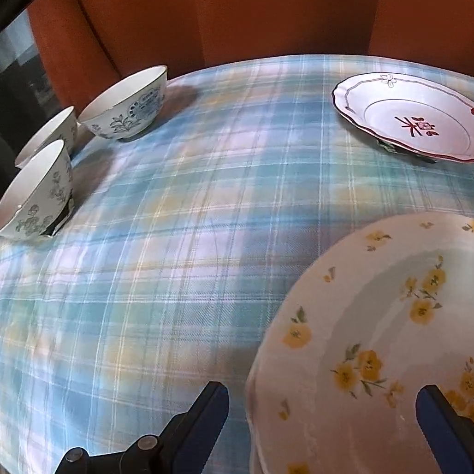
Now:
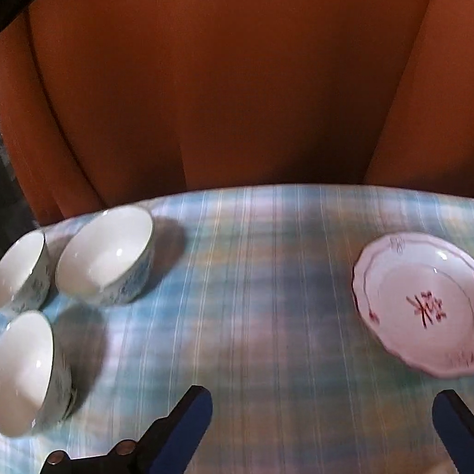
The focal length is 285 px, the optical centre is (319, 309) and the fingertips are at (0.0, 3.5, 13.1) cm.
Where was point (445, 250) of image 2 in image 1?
[439, 90]
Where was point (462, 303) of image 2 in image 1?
[457, 129]
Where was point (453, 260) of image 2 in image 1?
[448, 98]
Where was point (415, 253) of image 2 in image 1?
[407, 89]
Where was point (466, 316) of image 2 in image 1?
[460, 137]
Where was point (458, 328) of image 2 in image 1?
[450, 143]
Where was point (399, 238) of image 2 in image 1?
[390, 76]
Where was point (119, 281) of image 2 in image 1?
[128, 100]
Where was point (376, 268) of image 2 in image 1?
[362, 90]
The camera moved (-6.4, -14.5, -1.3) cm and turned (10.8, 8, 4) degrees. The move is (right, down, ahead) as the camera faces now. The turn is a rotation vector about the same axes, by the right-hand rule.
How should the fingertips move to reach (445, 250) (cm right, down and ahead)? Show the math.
In image 1: (439, 90)
Lens distortion: too large to triangulate
Depth ≈ 31.1 cm
Right of the camera ≈ 15.1 cm
Down from the camera ≈ -7.1 cm
Offset = (right, down, depth) - fingertips = (15.1, -7.1, 31.1) - (0.0, 3.5, 13.1) = (15.1, -10.6, 18.0) cm
If I closed now, would that point be between the fingertips? no
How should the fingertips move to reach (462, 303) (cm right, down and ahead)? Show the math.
In image 1: (457, 129)
Lens distortion: too large to triangulate
Depth ≈ 29.7 cm
Right of the camera ≈ 16.4 cm
Down from the camera ≈ -0.7 cm
Offset = (right, down, depth) - fingertips = (16.4, -0.7, 29.7) - (0.0, 3.5, 13.1) = (16.4, -4.2, 16.6) cm
If I closed now, would that point be between the fingertips? no
